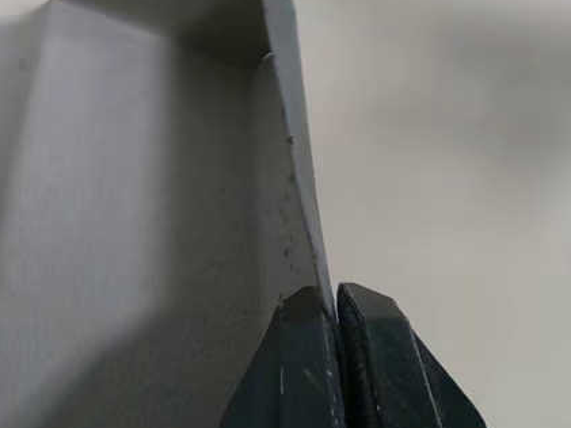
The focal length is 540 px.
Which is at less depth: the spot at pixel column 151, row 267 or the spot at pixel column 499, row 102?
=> The spot at pixel column 151, row 267 is closer to the camera.
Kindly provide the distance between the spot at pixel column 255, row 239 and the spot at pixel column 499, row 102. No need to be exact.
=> I get 127 millimetres.
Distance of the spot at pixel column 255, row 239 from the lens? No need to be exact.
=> 122 millimetres or so.
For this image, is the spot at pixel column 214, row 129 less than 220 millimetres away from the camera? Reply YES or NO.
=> YES.
